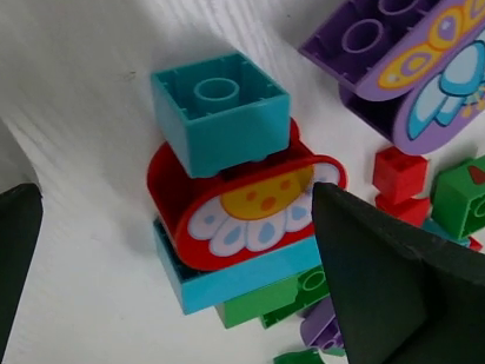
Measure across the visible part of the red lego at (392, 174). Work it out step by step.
Real size ≈ 2.3 cm
Opposite edges: (374, 168), (423, 185)
Size in pixels = √((423 − 374)² + (185 − 168)²) = 52 px
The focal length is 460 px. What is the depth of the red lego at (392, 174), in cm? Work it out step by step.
Distance = focal length × real size ÷ size in pixels = 460 × 2.3 ÷ 52 = 20.3 cm
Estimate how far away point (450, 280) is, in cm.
6.9
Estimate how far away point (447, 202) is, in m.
0.23
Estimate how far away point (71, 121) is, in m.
0.14
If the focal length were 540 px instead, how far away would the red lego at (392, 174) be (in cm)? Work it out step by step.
Distance = focal length × real size ÷ size in pixels = 540 × 2.3 ÷ 52 = 23.9 cm
